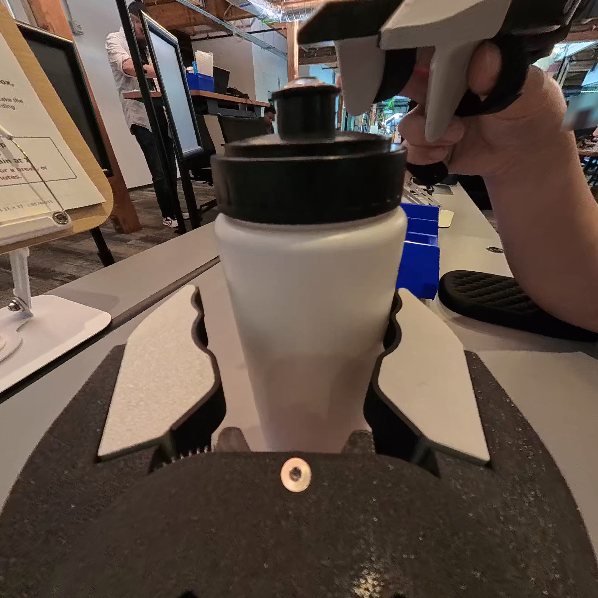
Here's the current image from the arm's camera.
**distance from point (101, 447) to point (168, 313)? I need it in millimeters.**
approx 52 mm

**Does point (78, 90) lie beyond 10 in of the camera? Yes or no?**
yes

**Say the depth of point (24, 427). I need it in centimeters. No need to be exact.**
The camera is 21 cm from point (24, 427).

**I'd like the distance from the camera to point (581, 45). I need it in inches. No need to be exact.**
Around 181 in.

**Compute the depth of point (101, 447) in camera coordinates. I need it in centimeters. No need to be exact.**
It's about 6 cm away.

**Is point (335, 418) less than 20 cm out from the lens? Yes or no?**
yes

